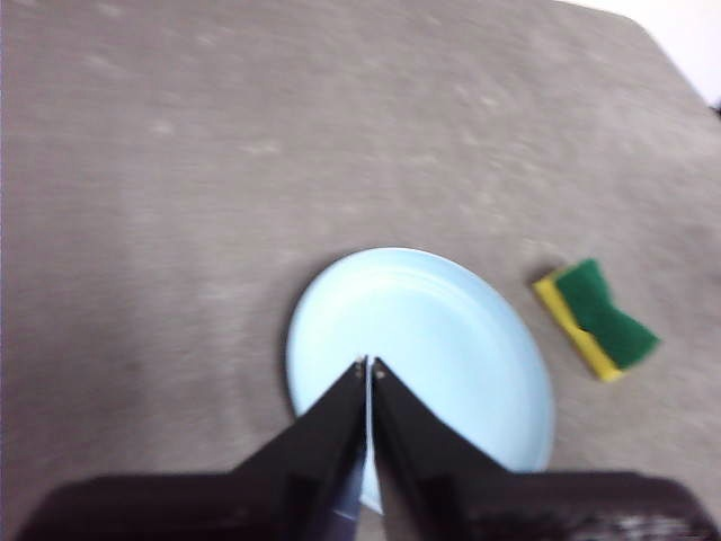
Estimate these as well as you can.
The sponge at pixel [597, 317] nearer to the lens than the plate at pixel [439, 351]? No.
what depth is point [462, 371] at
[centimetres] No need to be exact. 39cm.
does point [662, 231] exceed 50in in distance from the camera No.
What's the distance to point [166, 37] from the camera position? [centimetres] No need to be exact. 47cm.
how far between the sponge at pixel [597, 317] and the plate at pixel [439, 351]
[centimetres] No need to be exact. 16cm.
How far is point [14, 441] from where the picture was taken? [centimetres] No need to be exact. 26cm.
